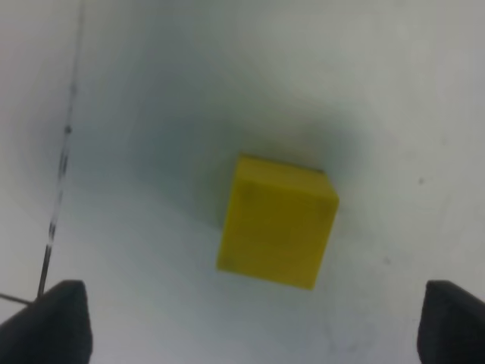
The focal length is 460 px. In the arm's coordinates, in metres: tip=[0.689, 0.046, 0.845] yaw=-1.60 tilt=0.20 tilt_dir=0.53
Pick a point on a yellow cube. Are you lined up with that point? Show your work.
Yellow cube: at (277, 223)
Going straight down, the gripper lands at: (265, 255)
Offset right in the picture ≈ 0.004 m
Offset up in the picture ≈ 0.011 m
Picture right, in the arm's axes = (cos(yaw), sin(yaw)) = (cos(-1.60), sin(-1.60)) = (-0.029, -1.000)
Picture up, in the arm's axes = (-sin(yaw), cos(yaw)) = (1.000, -0.029)
Move = offset right × picture right + offset up × picture up = 0.004 × (-0.029, -1.000) + 0.011 × (1.000, -0.029) = (0.011, -0.004) m
Target = tip + move = (0.689, 0.046) + (0.011, -0.004) = (0.700, 0.042) m
Length of the move = √(0.011² + (-0.004)²) = 0.012 m
Lined up (within 0.02 m)? 0.012 < 0.02, so yes
